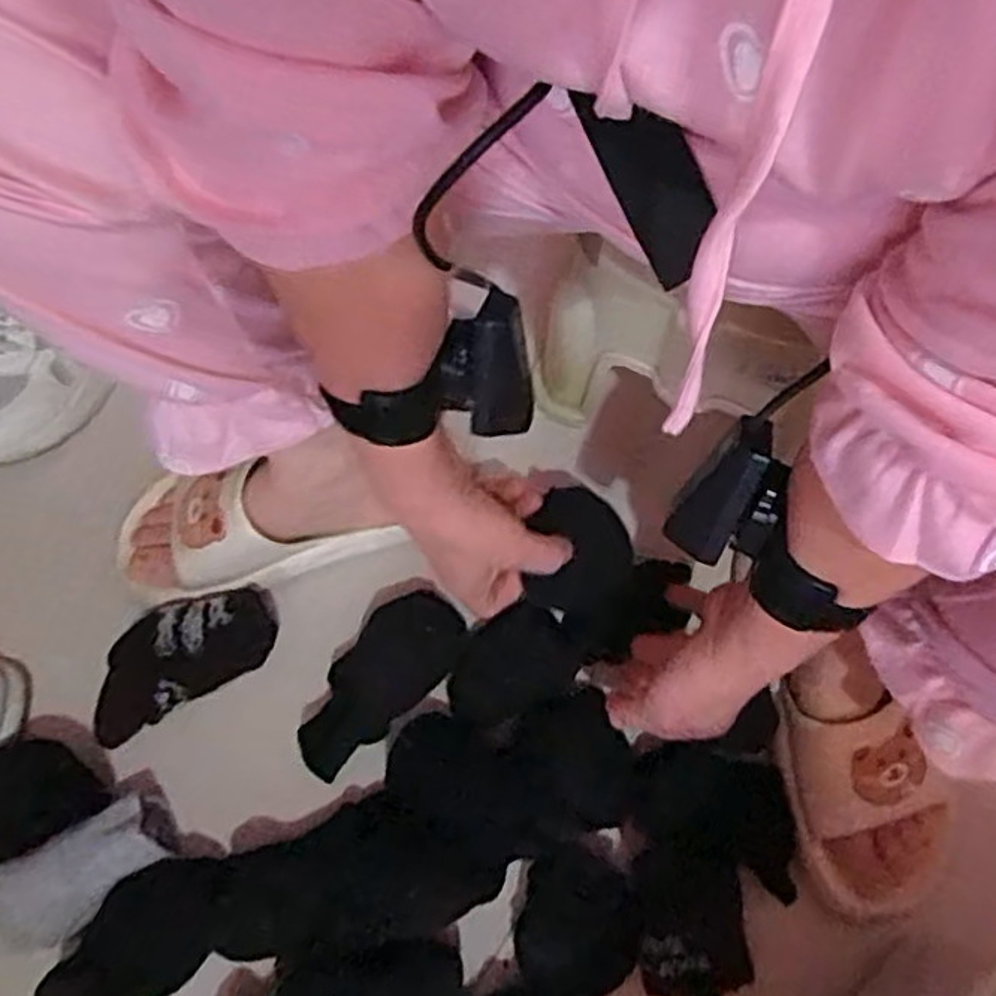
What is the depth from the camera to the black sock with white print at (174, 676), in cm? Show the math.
Edges: (92, 714), (277, 610)
Actual size parallel to the image plane ≈ 14.4 cm
Apparent size = √((277 − 92)² + (714 − 610)²) = 212 px
Focal length ≈ 870 px
Distance from the camera = focal length × actual size ÷ apparent size = 870 × 14.4 ÷ 212 = 59.1 cm
